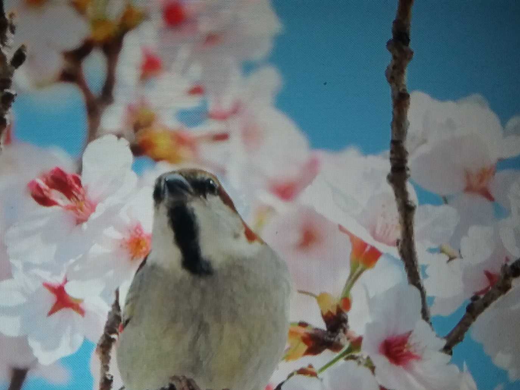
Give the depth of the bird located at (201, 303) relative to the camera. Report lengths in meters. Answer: Estimated at 0.307 meters.
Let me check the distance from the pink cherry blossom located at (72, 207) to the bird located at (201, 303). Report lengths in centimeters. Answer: Approximately 5.2 centimeters.
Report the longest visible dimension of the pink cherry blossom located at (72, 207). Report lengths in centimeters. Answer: Around 5.1 centimeters long.
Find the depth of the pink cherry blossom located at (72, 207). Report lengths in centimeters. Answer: Approximately 32.1 centimeters.
